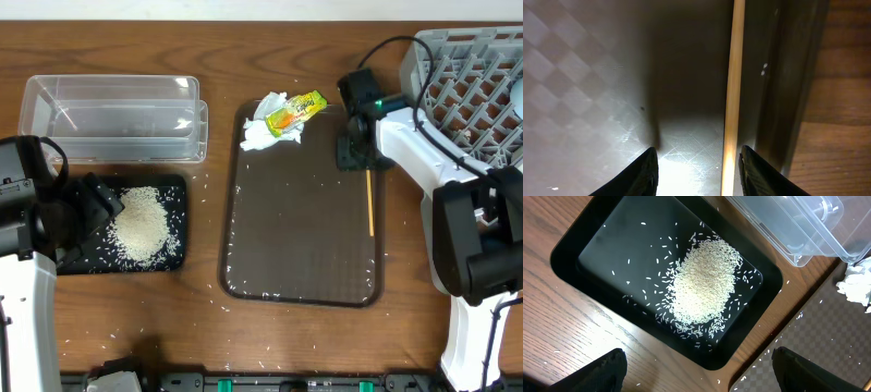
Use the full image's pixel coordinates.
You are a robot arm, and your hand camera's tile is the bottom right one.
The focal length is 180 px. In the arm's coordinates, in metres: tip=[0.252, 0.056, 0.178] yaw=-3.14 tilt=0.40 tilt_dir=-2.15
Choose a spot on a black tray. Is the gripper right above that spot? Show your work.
Black tray: pixel (575, 255)
Going straight down, the gripper lands at: (670, 301)
Offset right in the picture ≈ -0.129 m
Offset up in the picture ≈ 0.066 m
Picture right, in the arm's axes = (cos(yaw), sin(yaw)) = (cos(-3.14), sin(-3.14)) = (-1.000, -0.002)
Picture up, in the arm's axes = (-sin(yaw), cos(yaw)) = (0.002, -1.000)
Move = offset right * picture right + offset up * picture up = -0.129 * (-1.000, -0.002) + 0.066 * (0.002, -1.000) = (0.129, -0.066) m
Goal = tip + move = (0.252, 0.056) + (0.129, -0.066) = (0.381, -0.010) m
Distance to move = sqrt(0.129^2 + (-0.066)^2) = 0.145 m
Lined up (within 0.02 m)? 0.145 >= 0.02, so no
